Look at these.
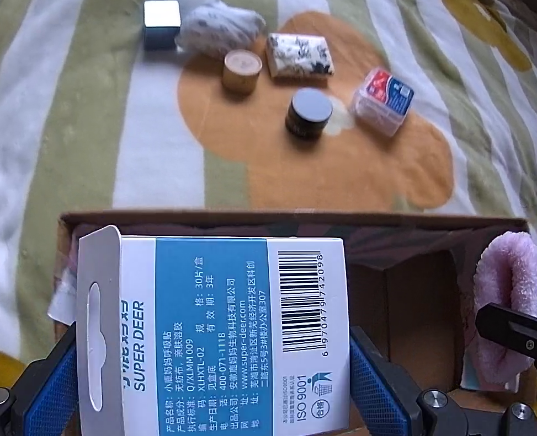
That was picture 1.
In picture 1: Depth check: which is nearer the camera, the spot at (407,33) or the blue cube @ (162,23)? Between the spot at (407,33) and the blue cube @ (162,23), the lens is nearest to the blue cube @ (162,23).
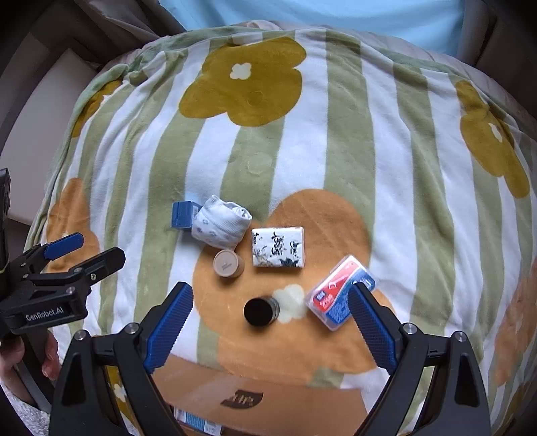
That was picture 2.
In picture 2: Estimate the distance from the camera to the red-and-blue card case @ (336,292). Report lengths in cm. Looking through the camera, the red-and-blue card case @ (336,292) is about 20.7cm away.
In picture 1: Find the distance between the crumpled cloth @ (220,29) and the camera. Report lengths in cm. The camera sees the crumpled cloth @ (220,29) at a depth of 29.2cm.
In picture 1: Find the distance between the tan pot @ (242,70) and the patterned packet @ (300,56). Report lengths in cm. Between the tan pot @ (242,70) and the patterned packet @ (300,56), the distance is 6.9cm.
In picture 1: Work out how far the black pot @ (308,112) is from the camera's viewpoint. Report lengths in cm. The distance from the camera to the black pot @ (308,112) is 27.9cm.
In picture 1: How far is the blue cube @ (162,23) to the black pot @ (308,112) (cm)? The distance of the blue cube @ (162,23) from the black pot @ (308,112) is about 16.3cm.
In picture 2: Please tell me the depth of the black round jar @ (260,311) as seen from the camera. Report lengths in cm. Relative to the camera, the black round jar @ (260,311) sits at a depth of 22.3cm.
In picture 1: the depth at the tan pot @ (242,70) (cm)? Measured from the camera, the tan pot @ (242,70) is 28.7cm away.
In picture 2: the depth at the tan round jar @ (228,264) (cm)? Looking through the camera, the tan round jar @ (228,264) is about 25.4cm away.
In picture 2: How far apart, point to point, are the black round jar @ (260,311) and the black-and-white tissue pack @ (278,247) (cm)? As the crow flies, the black round jar @ (260,311) to the black-and-white tissue pack @ (278,247) is 7.9cm.
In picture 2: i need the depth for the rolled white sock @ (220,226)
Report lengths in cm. The rolled white sock @ (220,226) lies at roughly 25.4cm from the camera.
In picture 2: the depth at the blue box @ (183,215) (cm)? The blue box @ (183,215) lies at roughly 27.0cm from the camera.
